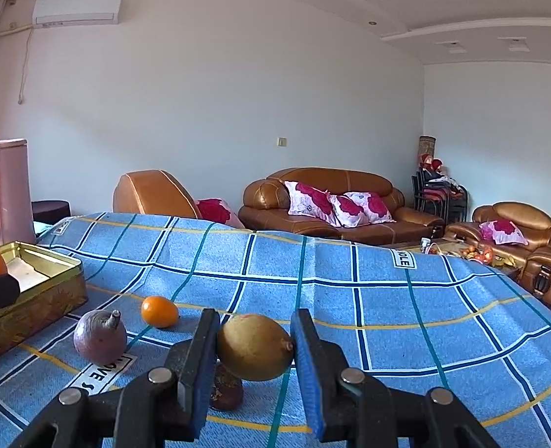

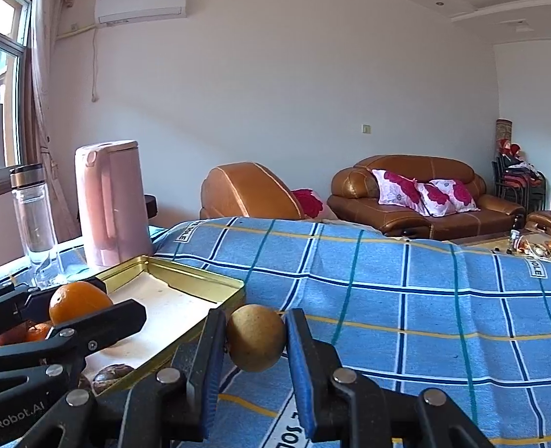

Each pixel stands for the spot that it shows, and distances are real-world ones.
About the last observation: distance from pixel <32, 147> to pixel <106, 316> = 2399 millimeters
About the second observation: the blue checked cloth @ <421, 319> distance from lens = 332 millimeters
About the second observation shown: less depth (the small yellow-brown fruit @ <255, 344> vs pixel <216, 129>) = the small yellow-brown fruit @ <255, 344>
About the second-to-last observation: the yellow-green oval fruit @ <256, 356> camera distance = 97 millimeters
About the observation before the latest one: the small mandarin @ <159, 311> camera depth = 290 millimeters
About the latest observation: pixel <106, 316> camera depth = 122 millimeters
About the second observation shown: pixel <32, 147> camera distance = 1667 millimeters
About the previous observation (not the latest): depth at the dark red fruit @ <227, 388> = 196 millimeters
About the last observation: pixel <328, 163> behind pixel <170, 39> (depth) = 683 millimeters
